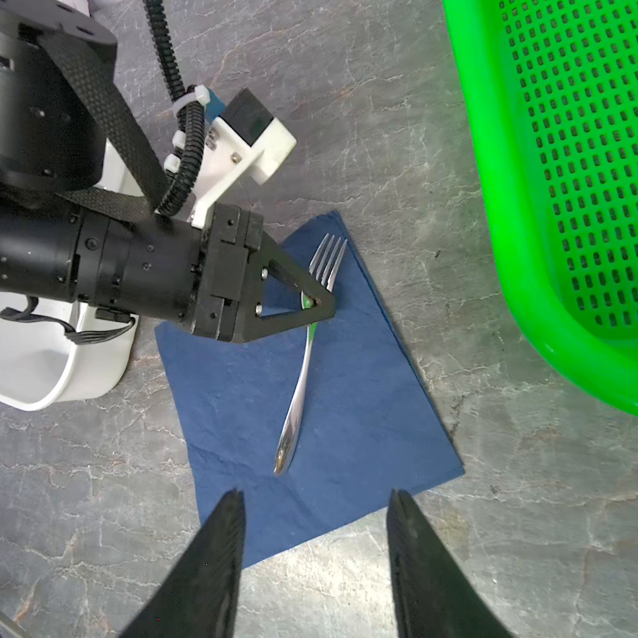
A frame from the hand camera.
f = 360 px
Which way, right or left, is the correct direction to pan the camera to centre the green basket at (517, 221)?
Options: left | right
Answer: right
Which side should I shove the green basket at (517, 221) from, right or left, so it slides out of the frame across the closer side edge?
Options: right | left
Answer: left
